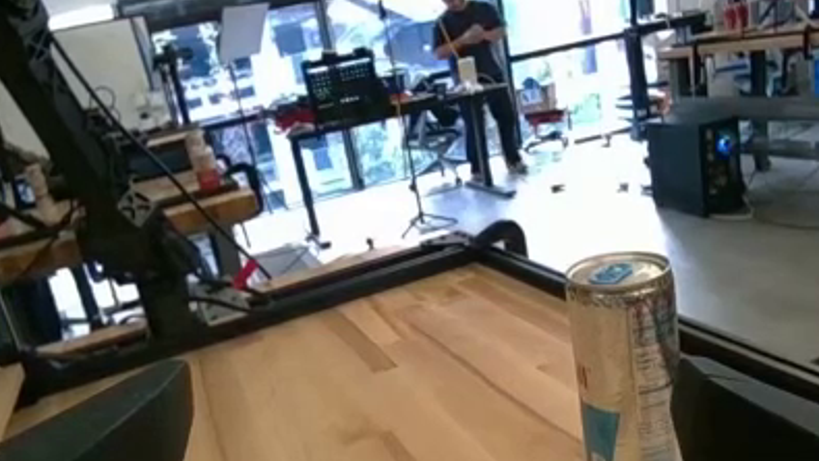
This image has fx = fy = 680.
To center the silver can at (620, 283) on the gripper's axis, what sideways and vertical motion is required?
right: 10.4 cm, down: 5.7 cm
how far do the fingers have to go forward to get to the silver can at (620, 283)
21.0 cm
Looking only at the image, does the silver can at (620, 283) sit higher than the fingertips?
yes
